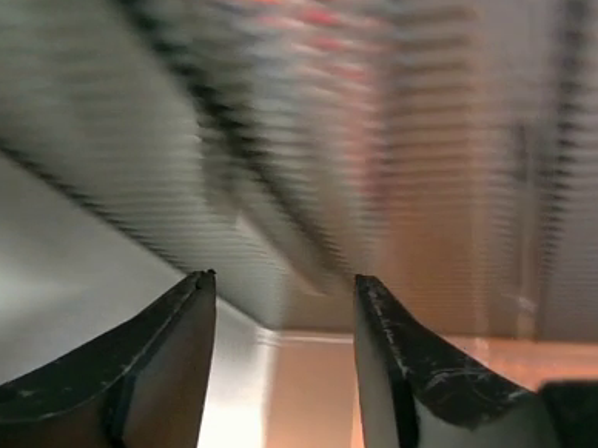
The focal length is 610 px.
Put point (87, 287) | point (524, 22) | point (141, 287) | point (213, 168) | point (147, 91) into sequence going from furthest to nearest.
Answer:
point (141, 287)
point (87, 287)
point (213, 168)
point (147, 91)
point (524, 22)

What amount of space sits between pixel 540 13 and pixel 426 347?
0.051 m

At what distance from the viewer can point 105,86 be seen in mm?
99

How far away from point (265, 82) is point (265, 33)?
0.037 ft

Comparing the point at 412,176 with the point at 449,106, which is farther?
the point at 412,176

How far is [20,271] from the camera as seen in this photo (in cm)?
12.8

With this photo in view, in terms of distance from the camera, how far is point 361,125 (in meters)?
0.103

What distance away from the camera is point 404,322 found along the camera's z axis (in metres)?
0.107

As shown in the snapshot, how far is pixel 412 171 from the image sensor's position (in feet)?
0.380

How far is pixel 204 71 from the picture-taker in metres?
0.093

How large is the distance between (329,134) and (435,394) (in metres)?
0.051

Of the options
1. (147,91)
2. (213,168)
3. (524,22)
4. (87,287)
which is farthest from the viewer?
(87,287)

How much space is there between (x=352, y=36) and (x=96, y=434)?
0.195 ft

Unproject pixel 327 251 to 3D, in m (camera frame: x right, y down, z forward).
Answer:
(0.008, 0.007, 0.162)

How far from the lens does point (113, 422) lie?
2.91 inches

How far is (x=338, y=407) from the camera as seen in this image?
0.260m

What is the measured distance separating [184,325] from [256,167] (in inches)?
1.32

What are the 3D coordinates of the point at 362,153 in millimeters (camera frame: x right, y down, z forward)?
(12, -13, 111)

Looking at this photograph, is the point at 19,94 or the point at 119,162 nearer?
the point at 19,94

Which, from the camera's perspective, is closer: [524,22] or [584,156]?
[524,22]

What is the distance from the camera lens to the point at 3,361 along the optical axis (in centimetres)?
12.3

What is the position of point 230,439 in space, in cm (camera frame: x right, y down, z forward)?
(-2.5, 7.9, 22.3)

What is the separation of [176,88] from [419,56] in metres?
0.039
